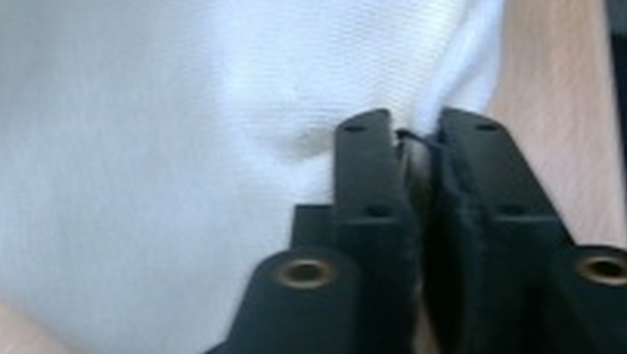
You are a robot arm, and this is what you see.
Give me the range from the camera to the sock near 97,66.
Approx. 4.2 in.
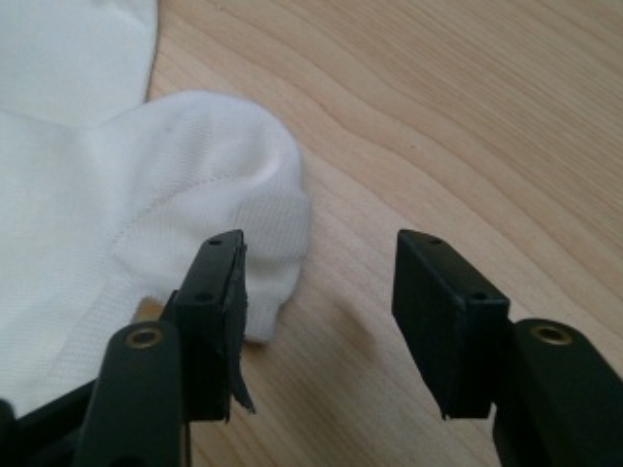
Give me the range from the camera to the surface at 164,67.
Approx. 5.7 in.
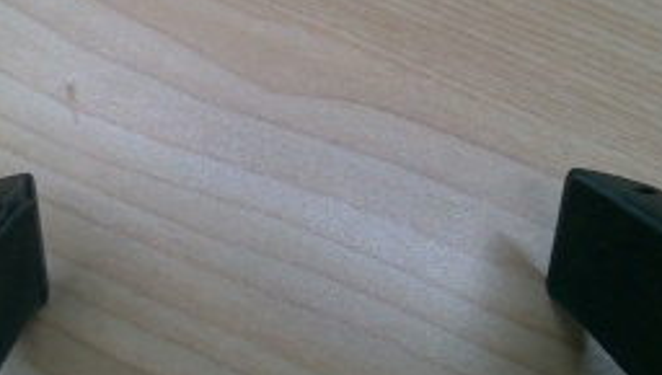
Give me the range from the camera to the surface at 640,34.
Approx. 5.2 in.
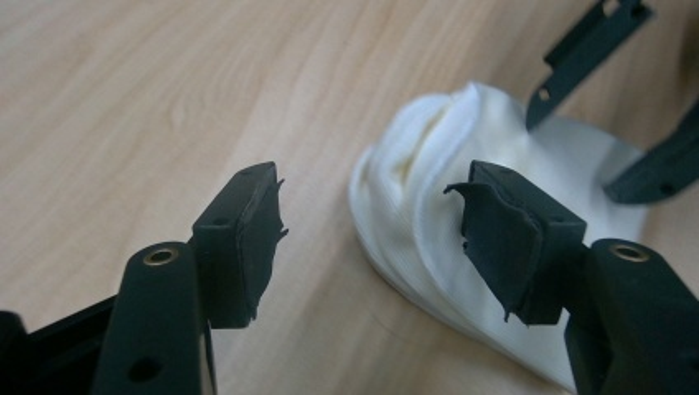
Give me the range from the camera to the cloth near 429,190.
Approx. 4.0 in.
